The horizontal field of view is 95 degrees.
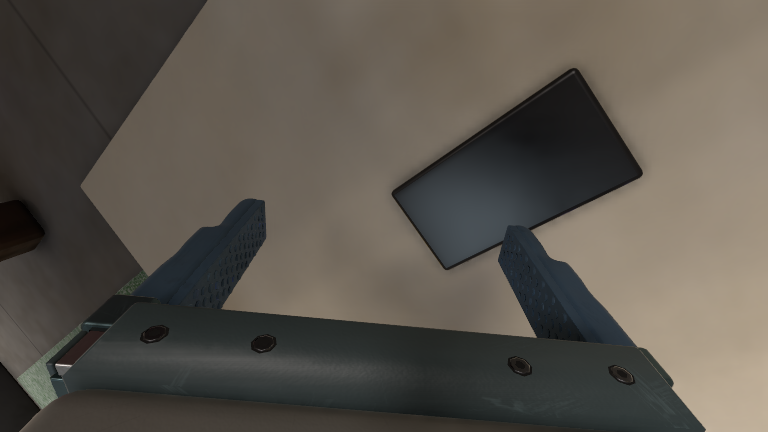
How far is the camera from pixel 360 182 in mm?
294

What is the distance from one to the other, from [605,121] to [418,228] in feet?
0.47

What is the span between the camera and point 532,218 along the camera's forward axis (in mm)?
245

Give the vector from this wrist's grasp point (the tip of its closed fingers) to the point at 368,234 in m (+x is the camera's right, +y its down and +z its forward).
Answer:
(-0.014, 0.009, 0.145)

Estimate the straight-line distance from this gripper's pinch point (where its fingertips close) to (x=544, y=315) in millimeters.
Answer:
75

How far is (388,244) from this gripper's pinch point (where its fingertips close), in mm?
142

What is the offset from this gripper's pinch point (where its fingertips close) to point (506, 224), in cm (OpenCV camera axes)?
(8.8, -0.1, 8.9)

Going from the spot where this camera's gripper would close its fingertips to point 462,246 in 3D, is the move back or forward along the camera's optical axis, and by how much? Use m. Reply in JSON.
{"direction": "forward", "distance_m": 0.108}

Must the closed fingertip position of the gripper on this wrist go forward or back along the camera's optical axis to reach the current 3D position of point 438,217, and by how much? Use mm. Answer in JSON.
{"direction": "forward", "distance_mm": 107}

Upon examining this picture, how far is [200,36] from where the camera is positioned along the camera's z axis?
301 mm

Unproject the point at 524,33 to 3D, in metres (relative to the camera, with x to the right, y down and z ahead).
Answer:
(0.086, -0.112, 0.215)

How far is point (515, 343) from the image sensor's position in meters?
0.07

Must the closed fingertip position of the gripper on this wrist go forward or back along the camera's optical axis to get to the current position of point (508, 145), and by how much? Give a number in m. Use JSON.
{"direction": "forward", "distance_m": 0.070}

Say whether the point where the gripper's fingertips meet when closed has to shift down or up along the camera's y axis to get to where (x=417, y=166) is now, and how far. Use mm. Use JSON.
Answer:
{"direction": "up", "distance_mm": 45}

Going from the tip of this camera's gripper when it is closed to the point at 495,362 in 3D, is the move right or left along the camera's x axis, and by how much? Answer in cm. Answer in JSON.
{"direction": "right", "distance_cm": 2.1}

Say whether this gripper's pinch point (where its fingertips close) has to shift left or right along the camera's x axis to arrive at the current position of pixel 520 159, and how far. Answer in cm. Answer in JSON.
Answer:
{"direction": "right", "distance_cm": 9.1}

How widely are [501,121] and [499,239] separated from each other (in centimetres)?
8.5

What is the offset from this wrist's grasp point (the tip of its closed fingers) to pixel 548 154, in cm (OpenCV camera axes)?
(10.6, -4.7, 6.3)

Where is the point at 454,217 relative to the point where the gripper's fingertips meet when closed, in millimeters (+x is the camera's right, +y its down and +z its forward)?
(53, -6, 102)

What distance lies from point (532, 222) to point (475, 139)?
0.07 metres
